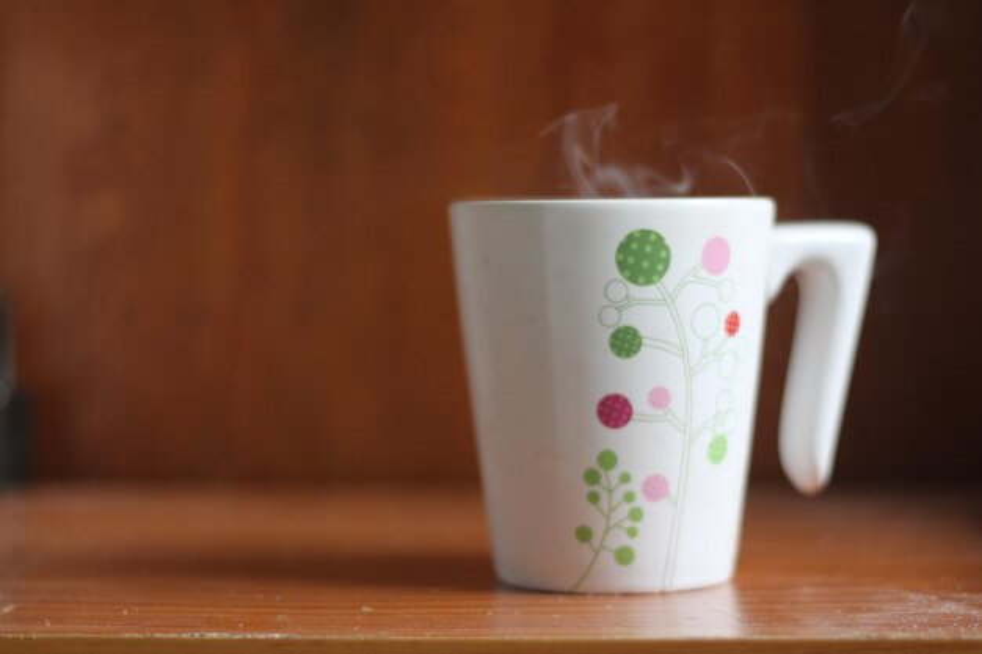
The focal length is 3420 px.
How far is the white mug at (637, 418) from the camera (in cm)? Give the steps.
Opposite edges: (454, 278), (872, 278)
True size ≈ 10.4 cm
Size in the image = 872 - 454 = 418 px
Distance from the camera = focal length · true size / size in the image = 3420 · 10.4 / 418 = 85.1 cm
